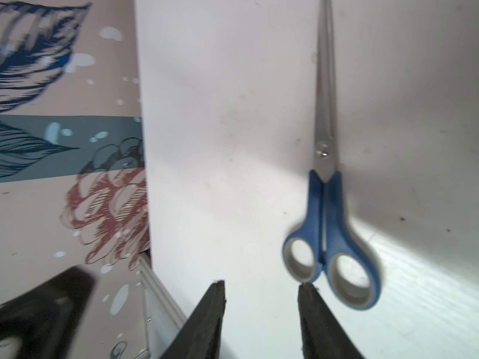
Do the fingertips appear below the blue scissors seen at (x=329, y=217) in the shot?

Yes.

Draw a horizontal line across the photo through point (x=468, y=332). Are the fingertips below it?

No.

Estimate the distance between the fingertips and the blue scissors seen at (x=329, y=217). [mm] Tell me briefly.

55 mm, roughly.

